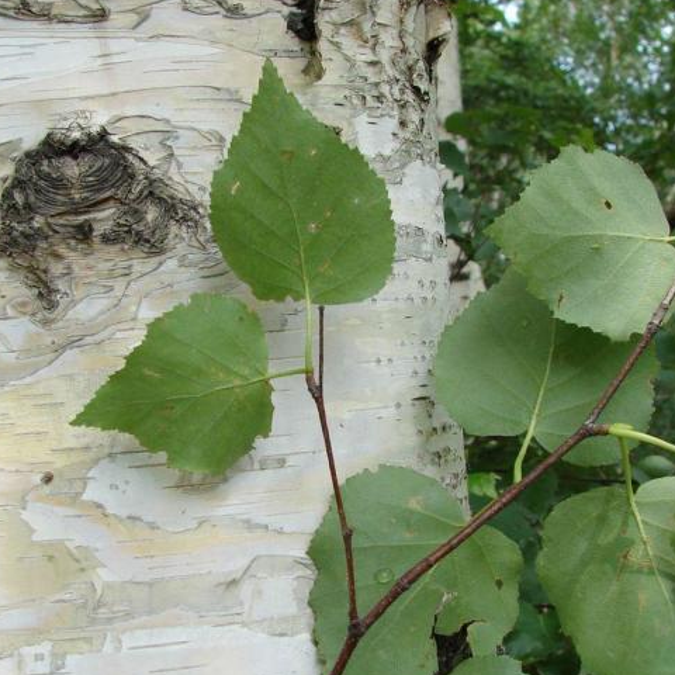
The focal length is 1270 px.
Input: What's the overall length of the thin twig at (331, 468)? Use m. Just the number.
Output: 0.070
